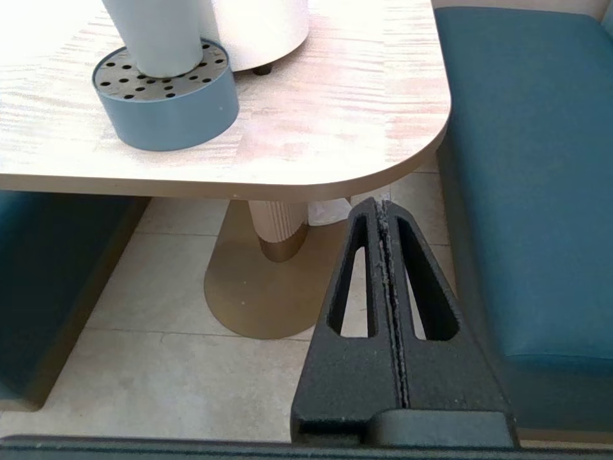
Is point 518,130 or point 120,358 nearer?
point 518,130

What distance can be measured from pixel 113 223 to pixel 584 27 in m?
1.47

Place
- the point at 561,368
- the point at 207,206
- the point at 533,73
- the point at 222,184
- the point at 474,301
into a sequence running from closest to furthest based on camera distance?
the point at 222,184 → the point at 561,368 → the point at 474,301 → the point at 533,73 → the point at 207,206

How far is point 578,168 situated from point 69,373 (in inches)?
47.97

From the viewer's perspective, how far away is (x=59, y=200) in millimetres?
954

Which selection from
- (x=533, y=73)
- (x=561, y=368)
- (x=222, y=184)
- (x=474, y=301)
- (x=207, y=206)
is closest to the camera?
(x=222, y=184)

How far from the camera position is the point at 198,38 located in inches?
15.18

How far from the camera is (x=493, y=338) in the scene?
23.49 inches

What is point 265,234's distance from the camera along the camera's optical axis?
1147 millimetres

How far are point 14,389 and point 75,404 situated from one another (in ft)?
0.48

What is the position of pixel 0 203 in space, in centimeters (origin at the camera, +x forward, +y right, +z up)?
(80.9, -57.2, 5.0)

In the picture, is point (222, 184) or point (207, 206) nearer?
point (222, 184)

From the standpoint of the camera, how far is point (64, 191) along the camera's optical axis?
0.38 metres

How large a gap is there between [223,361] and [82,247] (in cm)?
44.3

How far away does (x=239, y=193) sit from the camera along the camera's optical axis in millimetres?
355

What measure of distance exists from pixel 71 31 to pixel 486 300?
0.70 meters

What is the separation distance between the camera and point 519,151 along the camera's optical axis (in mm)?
794

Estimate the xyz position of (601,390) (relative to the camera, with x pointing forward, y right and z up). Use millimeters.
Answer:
(585, 449, -245)

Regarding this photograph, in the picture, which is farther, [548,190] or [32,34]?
[548,190]

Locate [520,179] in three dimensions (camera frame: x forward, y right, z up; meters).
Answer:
(0.741, 0.403, 0.096)

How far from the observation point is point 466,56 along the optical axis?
1064 mm

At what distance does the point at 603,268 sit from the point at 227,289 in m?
0.89

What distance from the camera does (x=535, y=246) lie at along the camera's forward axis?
635mm
